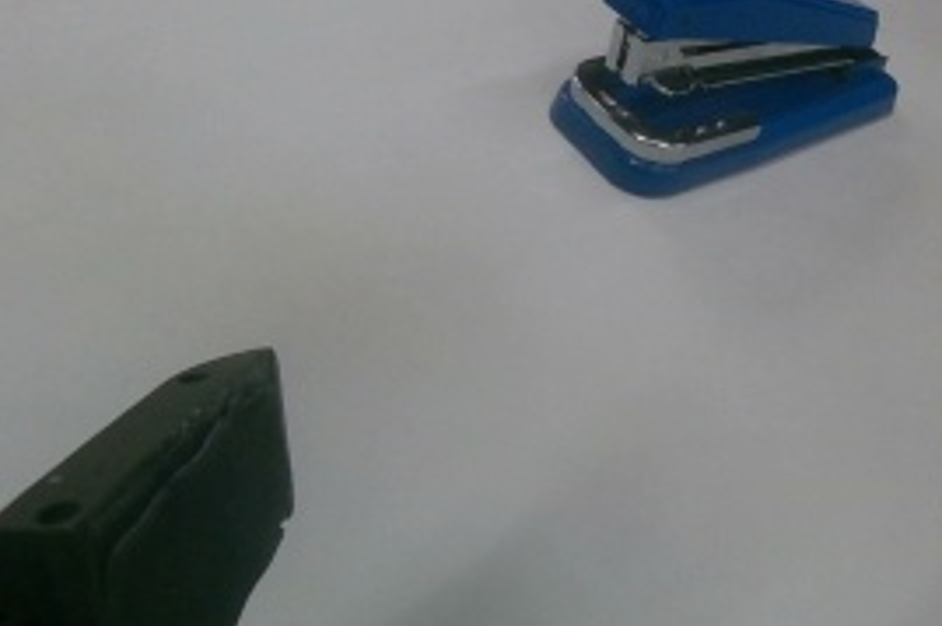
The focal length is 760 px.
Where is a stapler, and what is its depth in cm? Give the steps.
Position in the image: (740, 75)
Opposite edges: (552, 109), (861, 6)
Size in the image = √((861 - 552)² + (109 - 6)²) = 326 px
Actual size ≈ 11.3 cm
Distance = focal length · actual size / size in the image = 760 · 11.3 / 326 = 26.3 cm
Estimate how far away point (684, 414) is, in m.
0.185
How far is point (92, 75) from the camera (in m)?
0.240
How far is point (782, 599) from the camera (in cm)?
15.7
